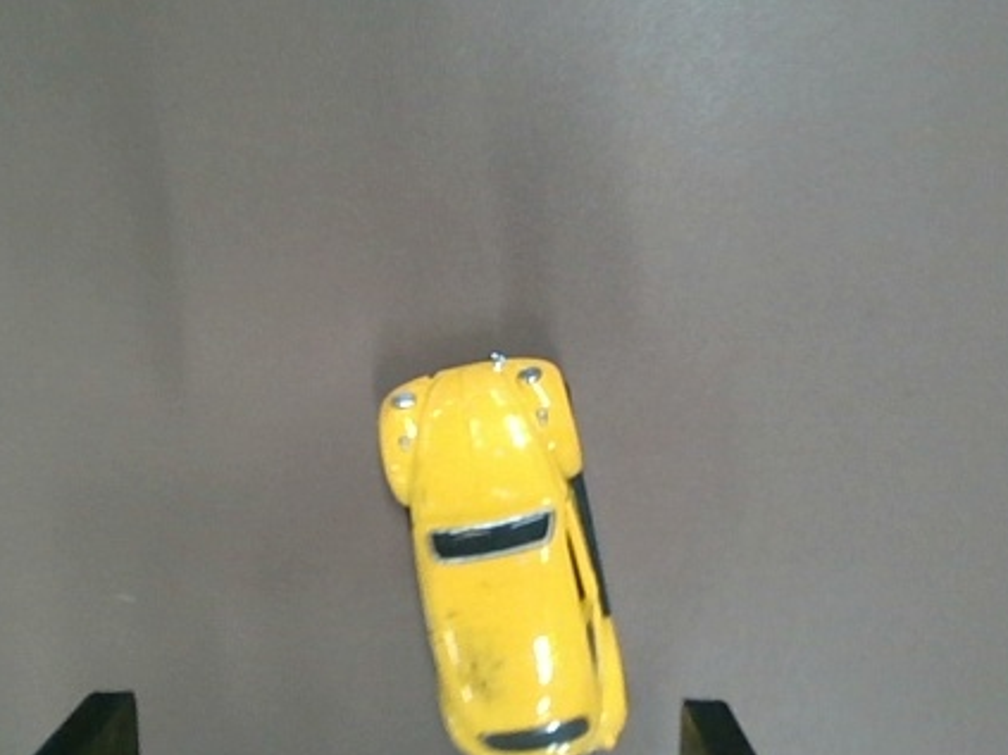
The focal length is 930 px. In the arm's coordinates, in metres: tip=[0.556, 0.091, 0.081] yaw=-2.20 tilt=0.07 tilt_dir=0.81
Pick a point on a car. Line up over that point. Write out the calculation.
Car: pixel (506, 560)
Going straight down, the gripper lands at: (443, 622)
Offset right in the picture ≈ 0.014 m
Offset up in the picture ≈ 0.014 m
Picture right, in the arm's axes = (cos(yaw), sin(yaw)) = (cos(-2.20), sin(-2.20)) = (-0.589, -0.808)
Picture up, in the arm's axes = (-sin(yaw), cos(yaw)) = (0.808, -0.589)
Move = offset right × picture right + offset up × picture up = 0.014 × (-0.589, -0.808) + 0.014 × (0.808, -0.589) = (0.003, -0.020) m
Goal = tip + move = (0.556, 0.091) + (0.003, -0.020) = (0.559, 0.071) m
Length of the move = √(0.003² + (-0.020)²) = 0.02022 m
Lined up to begin with (within 0.02 m)? 0.02022 ≥ 0.02, so no
